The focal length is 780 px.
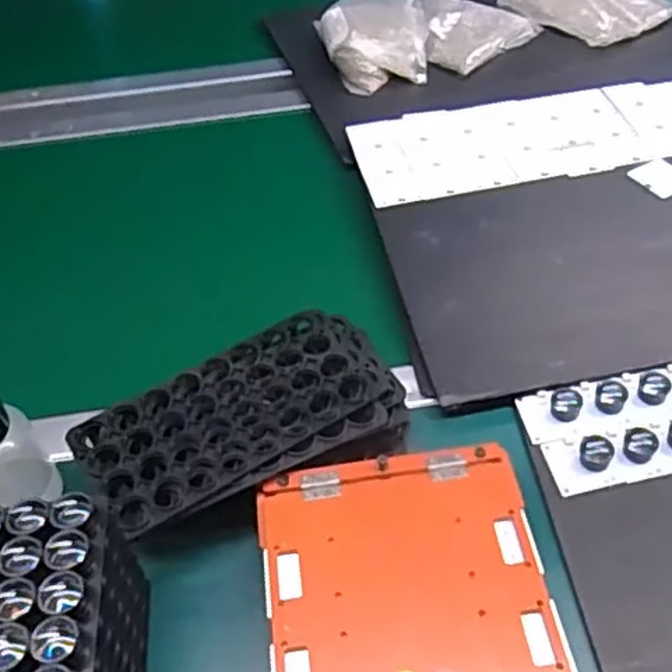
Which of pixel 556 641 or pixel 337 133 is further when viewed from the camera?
pixel 337 133

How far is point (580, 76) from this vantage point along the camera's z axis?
85.4 cm

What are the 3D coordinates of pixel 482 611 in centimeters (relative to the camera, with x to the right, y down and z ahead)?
(8.4, 15.8, 44.2)

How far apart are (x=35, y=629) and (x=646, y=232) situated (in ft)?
1.850

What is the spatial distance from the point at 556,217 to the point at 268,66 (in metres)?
0.433

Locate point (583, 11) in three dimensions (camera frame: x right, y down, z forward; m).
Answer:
(0.292, -0.382, 0.913)

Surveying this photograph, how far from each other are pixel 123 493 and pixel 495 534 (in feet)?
0.772

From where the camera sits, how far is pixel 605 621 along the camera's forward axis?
0.490 meters

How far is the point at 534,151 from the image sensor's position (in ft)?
2.512

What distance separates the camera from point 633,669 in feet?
1.547

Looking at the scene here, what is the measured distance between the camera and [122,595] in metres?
0.455

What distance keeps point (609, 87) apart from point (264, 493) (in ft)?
1.971

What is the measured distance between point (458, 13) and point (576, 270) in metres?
0.451

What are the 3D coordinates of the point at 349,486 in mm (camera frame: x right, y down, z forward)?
(9, 98, 505)

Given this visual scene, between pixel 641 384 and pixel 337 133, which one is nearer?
pixel 641 384

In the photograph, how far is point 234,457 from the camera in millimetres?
510

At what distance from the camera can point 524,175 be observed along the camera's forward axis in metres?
0.744

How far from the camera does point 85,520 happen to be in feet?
1.368

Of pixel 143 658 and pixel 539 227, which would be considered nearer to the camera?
pixel 143 658

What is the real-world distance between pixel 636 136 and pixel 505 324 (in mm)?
290

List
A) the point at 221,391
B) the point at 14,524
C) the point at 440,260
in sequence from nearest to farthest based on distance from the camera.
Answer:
the point at 14,524
the point at 221,391
the point at 440,260

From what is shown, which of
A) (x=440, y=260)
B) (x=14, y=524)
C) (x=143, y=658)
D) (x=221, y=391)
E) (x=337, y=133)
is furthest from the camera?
(x=337, y=133)

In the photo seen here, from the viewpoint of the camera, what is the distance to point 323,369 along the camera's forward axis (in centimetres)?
55.3
